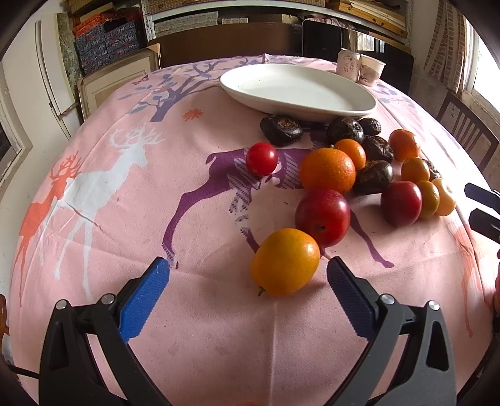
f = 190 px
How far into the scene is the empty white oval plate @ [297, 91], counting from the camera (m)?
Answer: 0.290 m
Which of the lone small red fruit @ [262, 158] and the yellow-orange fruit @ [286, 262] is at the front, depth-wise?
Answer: The yellow-orange fruit
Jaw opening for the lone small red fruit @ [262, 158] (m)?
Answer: 0.029 m
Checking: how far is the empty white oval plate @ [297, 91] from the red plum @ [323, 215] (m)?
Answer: 0.280 m
